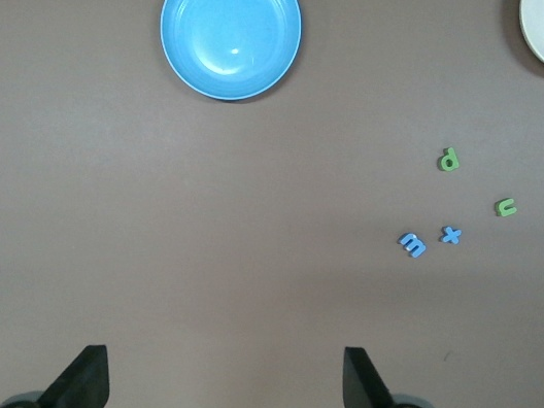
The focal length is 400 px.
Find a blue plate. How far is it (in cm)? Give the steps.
Location: (230, 19)
Opposite edges: (161, 33), (300, 33)
Apparent size = 300 - 161 = 139 px
Real size: about 19.7 cm
Distance from the camera = focal length * real size / apparent size = 400 * 19.7 / 139 = 56.7 cm
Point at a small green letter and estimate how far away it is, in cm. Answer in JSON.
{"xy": [447, 163], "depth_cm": 60.1}
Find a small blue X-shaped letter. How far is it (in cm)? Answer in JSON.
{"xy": [451, 235], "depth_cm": 60.9}
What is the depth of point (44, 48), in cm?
59.2
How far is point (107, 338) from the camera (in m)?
0.645
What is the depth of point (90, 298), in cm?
63.8
